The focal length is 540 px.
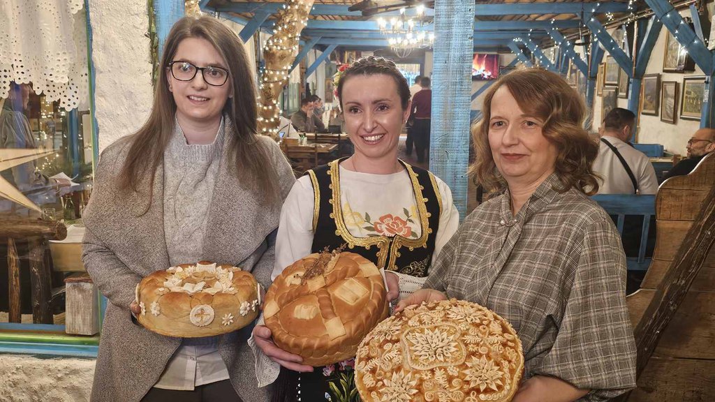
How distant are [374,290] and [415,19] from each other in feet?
29.7

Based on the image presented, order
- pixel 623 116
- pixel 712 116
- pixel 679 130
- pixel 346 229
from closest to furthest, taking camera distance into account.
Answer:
pixel 346 229, pixel 623 116, pixel 712 116, pixel 679 130

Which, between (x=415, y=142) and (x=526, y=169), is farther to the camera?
(x=415, y=142)

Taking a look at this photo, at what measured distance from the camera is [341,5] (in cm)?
953

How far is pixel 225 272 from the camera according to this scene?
5.15 feet

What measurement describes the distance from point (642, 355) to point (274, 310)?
128 cm

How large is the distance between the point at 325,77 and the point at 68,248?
17.7 metres

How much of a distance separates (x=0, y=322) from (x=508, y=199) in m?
2.81

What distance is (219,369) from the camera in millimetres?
1720

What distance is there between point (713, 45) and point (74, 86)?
16.0ft

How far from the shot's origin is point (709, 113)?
6.55 m

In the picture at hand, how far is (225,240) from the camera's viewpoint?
68.6 inches

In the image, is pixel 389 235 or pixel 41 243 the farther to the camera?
pixel 41 243

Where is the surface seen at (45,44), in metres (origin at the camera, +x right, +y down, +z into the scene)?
(-1.46, -0.73, 2.51)

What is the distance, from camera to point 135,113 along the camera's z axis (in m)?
2.54

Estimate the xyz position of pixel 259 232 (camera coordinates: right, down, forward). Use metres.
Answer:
(-0.33, 0.10, 1.80)

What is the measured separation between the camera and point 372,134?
160cm

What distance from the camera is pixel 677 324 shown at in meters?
2.08

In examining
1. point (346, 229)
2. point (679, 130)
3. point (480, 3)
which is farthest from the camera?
point (480, 3)

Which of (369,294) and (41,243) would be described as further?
(41,243)

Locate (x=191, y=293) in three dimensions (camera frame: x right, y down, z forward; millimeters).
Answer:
(-448, 250, 1446)

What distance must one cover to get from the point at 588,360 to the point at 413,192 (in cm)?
73

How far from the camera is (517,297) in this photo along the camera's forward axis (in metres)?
1.25
